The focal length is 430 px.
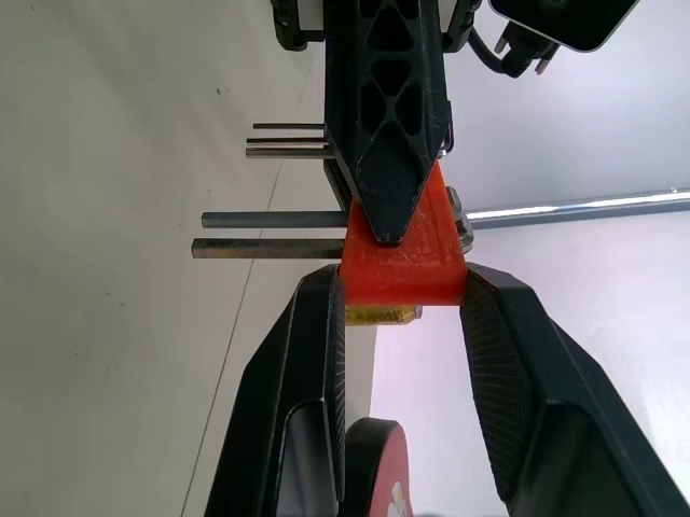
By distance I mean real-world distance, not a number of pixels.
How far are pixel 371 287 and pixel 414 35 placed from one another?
2.21 inches

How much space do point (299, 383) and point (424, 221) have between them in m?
0.052

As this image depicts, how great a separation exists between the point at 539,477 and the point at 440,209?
0.190ft

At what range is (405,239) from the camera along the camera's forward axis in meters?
0.097

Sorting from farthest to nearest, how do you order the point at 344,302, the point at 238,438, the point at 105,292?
1. the point at 105,292
2. the point at 344,302
3. the point at 238,438

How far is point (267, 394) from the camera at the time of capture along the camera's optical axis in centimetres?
6.2

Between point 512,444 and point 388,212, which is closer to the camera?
point 512,444

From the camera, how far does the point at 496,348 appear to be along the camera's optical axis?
0.236 feet

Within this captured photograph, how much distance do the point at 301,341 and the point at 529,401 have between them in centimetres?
3.5

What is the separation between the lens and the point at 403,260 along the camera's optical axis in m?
0.094

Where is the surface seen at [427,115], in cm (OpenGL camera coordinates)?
(1.9, 3.2, -9.6)

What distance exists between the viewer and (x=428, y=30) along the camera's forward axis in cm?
9.4

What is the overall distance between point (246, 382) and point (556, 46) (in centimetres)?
13.7

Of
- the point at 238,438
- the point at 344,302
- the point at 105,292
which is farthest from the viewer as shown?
the point at 105,292

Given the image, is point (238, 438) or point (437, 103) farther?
point (437, 103)

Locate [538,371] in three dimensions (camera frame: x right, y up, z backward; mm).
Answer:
(28, -16, -61)

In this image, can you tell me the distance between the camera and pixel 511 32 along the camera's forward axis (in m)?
0.137

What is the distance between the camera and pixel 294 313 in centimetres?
7.5

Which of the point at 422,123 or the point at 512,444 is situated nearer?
the point at 512,444

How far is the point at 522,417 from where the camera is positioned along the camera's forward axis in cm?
6.3

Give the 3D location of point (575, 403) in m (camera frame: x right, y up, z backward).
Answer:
(0.032, -0.020, -0.058)

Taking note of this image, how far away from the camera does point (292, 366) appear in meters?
0.065
